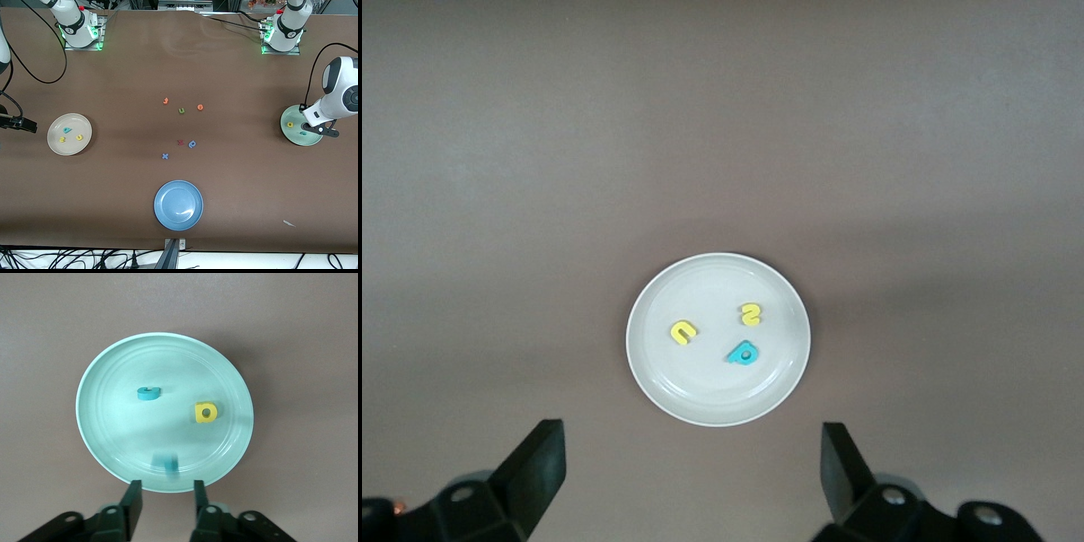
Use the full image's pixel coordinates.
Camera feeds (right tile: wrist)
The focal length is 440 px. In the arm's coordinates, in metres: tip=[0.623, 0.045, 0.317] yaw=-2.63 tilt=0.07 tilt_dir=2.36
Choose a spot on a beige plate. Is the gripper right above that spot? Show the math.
Beige plate: pixel (700, 401)
Spot straight below the gripper: (707, 276)
Offset right in the picture ≈ -0.011 m
Offset up in the picture ≈ -0.146 m
Picture right, in the arm's axes = (cos(yaw), sin(yaw)) = (cos(-2.63), sin(-2.63)) = (-0.872, -0.490)
Picture up, in the arm's axes = (-sin(yaw), cos(yaw)) = (0.490, -0.872)
Move = offset right × picture right + offset up × picture up = -0.011 × (-0.872, -0.490) + (-0.146) × (0.490, -0.872) = (-0.062, 0.133) m
New position = tip + move = (0.623, 0.045) + (-0.062, 0.133) = (0.561, 0.178) m
Distance to move = √((-0.062)² + 0.133²) = 0.147 m
Lined up (within 0.02 m)? 0.147 ≥ 0.02, so no
